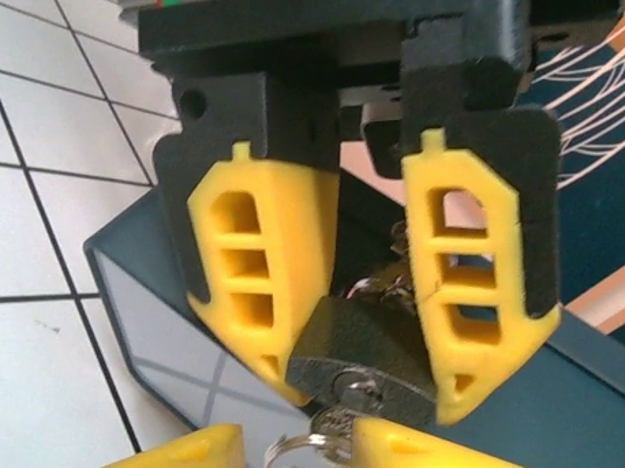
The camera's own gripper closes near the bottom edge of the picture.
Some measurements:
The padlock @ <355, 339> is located 33 millimetres from the end effector's fingertips.
